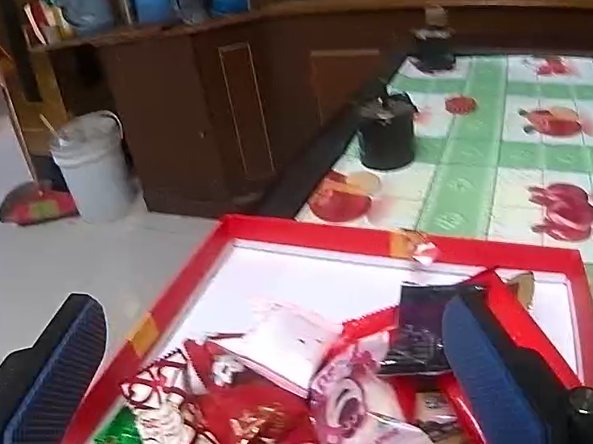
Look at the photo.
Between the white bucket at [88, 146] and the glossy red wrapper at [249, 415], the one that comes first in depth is the glossy red wrapper.
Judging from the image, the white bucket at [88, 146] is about 45 centimeters long.
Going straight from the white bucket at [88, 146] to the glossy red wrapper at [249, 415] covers 184 centimeters.
